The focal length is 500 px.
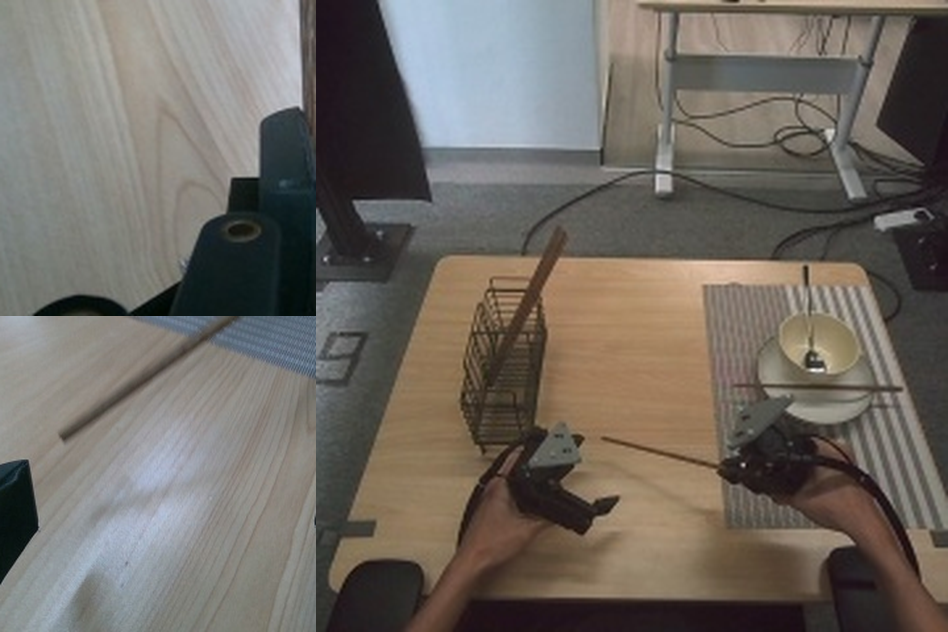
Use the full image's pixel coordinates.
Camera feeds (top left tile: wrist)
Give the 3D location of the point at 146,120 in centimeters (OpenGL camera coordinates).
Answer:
(-0.3, 1.4, -18.7)

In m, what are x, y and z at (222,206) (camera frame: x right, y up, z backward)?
(0.023, -0.017, -0.176)

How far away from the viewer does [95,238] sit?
18.1cm

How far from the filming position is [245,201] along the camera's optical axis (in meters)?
0.09

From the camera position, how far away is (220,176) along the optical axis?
179mm

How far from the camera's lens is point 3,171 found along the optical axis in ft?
0.62

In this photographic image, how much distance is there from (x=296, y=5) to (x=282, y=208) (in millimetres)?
134

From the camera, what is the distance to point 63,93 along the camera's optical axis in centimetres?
19.3

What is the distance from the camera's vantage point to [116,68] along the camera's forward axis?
192 millimetres

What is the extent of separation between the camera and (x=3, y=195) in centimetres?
18.9

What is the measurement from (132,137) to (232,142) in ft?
0.12

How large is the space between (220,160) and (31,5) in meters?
0.09

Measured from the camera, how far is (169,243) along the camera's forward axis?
17.7 centimetres

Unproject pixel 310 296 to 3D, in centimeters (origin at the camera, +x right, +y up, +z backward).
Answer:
(2.4, -2.2, -7.7)

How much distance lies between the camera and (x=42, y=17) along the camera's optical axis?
0.658ft

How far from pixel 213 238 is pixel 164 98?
4.75 inches

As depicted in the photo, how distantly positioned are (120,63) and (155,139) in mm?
32

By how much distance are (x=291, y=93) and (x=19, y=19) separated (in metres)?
0.11
